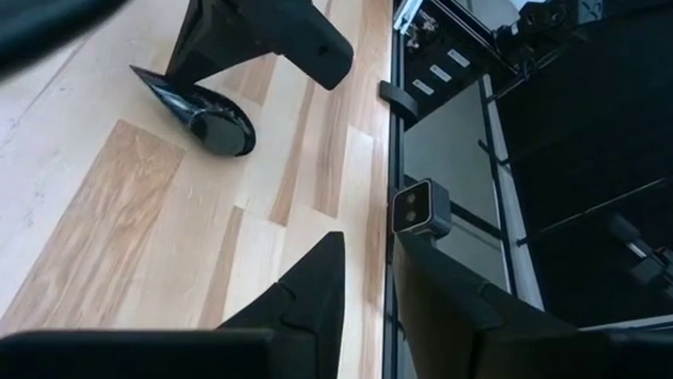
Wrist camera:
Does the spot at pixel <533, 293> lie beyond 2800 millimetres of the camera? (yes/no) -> no
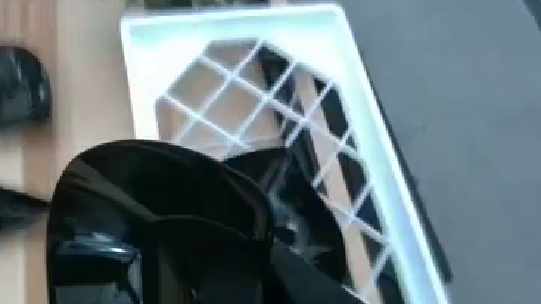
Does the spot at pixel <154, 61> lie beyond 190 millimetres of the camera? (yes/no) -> yes
